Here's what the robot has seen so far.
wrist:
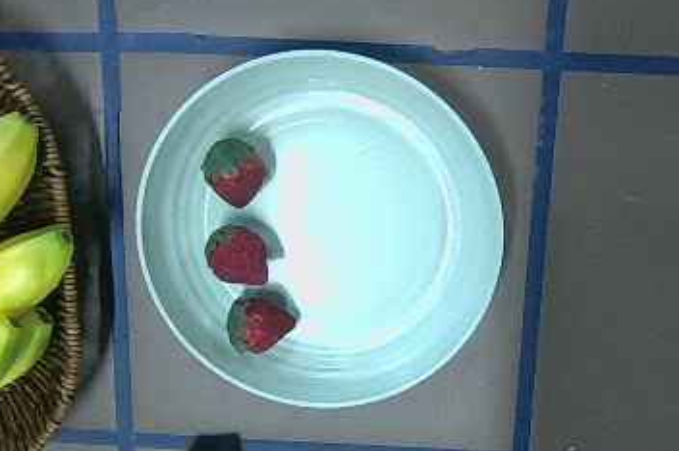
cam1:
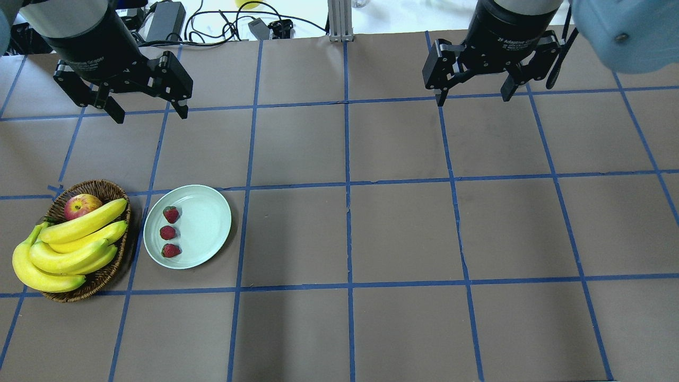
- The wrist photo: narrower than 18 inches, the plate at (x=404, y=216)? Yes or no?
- yes
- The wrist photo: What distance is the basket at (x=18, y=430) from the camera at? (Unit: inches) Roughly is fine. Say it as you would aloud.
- twenty inches
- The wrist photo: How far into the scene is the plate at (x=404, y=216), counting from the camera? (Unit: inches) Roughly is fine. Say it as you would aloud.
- twenty inches
